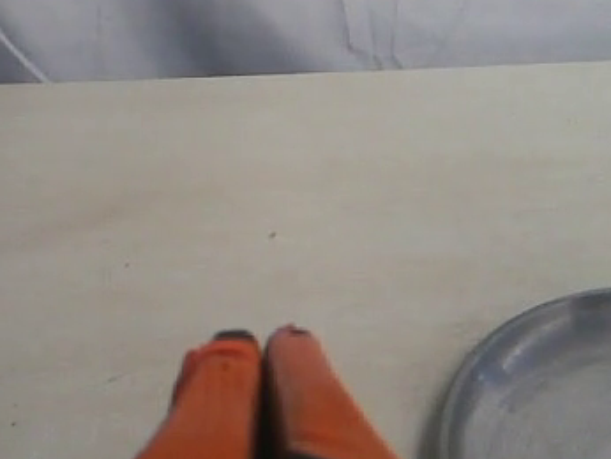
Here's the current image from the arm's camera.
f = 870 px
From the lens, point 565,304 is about 41.2cm away.
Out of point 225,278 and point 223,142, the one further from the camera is point 223,142.
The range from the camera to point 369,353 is 39.8cm.
